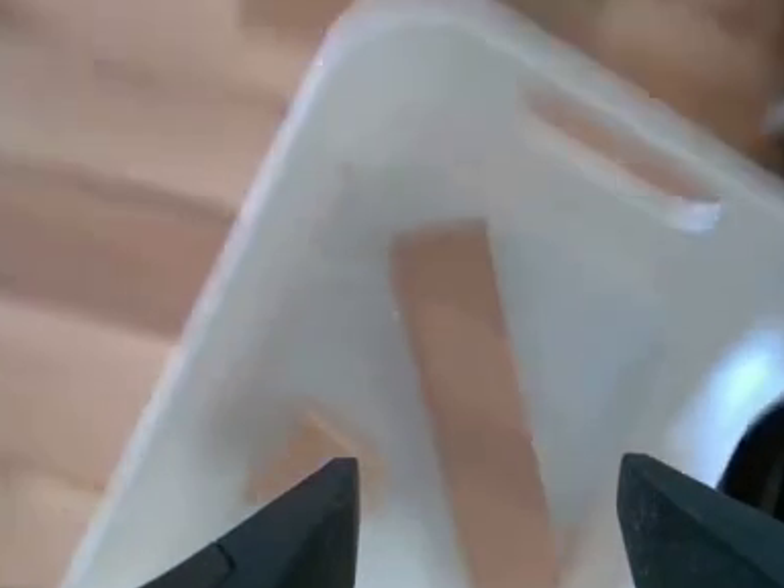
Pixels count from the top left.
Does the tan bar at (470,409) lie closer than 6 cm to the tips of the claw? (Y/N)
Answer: N
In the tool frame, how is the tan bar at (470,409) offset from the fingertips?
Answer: 0.1 cm right, then 3.5 cm down, then 10.8 cm forward
